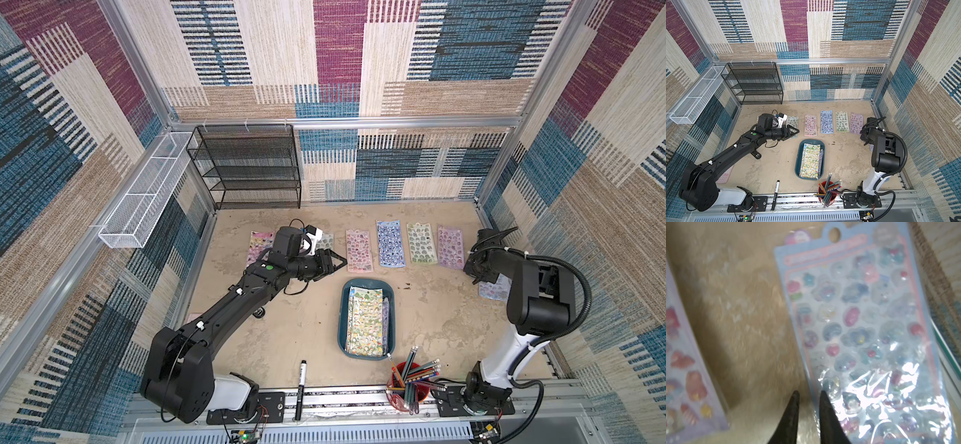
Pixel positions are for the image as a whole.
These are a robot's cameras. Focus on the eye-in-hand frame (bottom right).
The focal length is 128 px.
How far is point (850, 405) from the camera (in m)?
0.095
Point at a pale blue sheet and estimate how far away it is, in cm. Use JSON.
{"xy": [857, 314], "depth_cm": 9.4}
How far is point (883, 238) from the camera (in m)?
0.093
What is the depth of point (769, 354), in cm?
9.0
